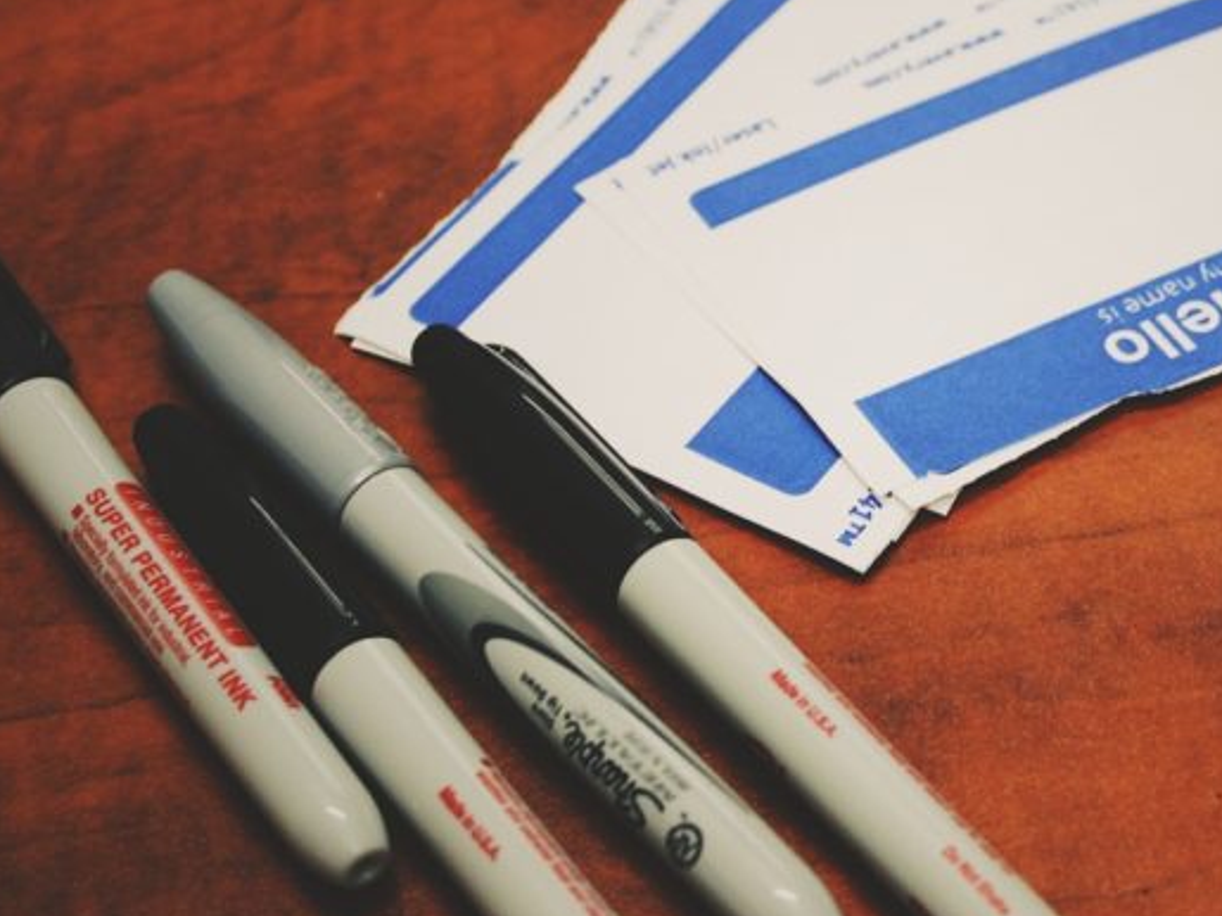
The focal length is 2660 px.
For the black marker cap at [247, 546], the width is 0.01 m.
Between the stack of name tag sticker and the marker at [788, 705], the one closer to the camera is the marker.
